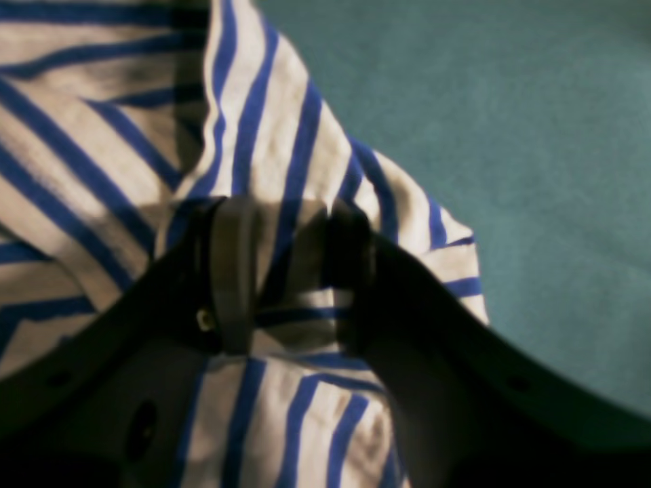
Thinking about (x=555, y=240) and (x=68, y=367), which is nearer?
(x=68, y=367)

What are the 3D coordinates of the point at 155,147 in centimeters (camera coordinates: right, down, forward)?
(-4.7, -2.7, 9.9)

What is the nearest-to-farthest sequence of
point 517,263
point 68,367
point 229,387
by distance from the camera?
point 68,367
point 229,387
point 517,263

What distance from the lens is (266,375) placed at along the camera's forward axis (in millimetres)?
100

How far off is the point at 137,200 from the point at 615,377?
7.36 inches

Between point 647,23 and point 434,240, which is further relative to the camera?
point 647,23

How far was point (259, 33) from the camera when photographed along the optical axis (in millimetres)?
104

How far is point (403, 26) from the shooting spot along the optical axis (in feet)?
0.41

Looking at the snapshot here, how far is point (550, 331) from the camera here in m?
0.14

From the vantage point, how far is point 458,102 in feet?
0.43

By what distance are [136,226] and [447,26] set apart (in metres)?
0.12

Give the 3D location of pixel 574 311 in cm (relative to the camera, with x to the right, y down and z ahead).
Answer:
(9.3, 2.5, 14.9)

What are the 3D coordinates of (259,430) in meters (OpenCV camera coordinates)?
(-0.019, 0.052, 0.102)

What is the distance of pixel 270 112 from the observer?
0.10 meters

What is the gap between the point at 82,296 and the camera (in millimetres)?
94

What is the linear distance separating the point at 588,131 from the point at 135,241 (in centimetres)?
16.7

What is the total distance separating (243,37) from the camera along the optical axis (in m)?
0.10

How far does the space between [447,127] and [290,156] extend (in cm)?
6.1

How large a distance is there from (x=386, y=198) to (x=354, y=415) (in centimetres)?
6.8

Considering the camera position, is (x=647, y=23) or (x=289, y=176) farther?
(x=647, y=23)

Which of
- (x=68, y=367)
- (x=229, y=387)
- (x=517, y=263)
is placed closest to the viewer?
(x=68, y=367)

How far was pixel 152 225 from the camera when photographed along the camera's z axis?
9.9cm

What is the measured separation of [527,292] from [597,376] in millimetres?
48
